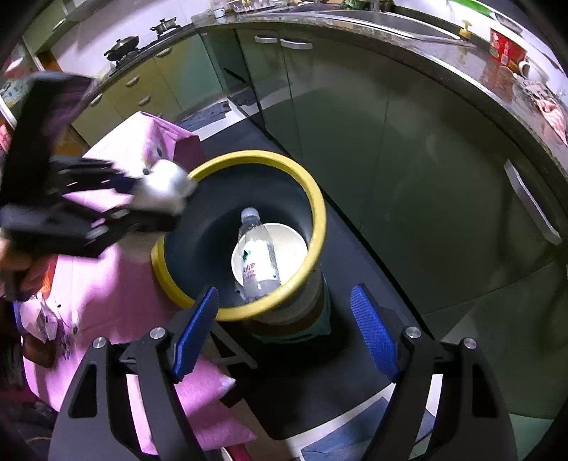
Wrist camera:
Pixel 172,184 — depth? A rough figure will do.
Pixel 172,184 sits about 16 cm away.
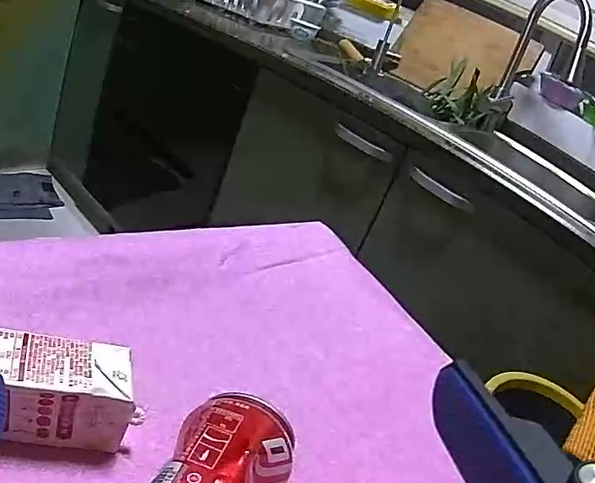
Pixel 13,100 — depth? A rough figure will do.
Pixel 13,100 sits about 156 cm away.
